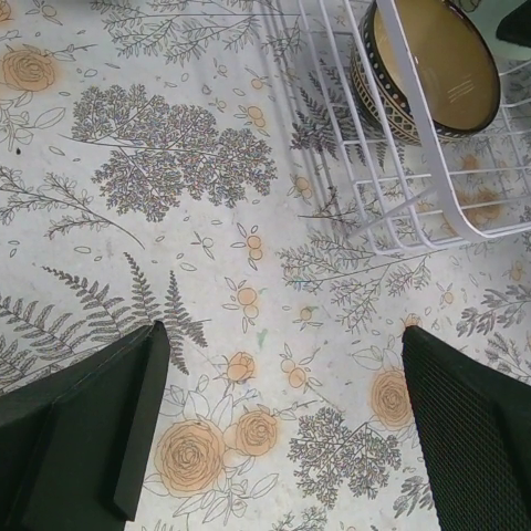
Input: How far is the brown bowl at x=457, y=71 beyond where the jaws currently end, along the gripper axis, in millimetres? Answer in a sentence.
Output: To be level with the brown bowl at x=457, y=71, the gripper must still advance 247 mm.
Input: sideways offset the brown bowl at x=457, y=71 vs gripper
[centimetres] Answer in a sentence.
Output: The horizontal offset in the image from the tool tip to the brown bowl at x=457, y=71 is 12.3 cm to the right.
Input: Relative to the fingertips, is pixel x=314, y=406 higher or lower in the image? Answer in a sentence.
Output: Pixel x=314, y=406 is lower in the image.
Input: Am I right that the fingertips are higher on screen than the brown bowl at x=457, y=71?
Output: No.
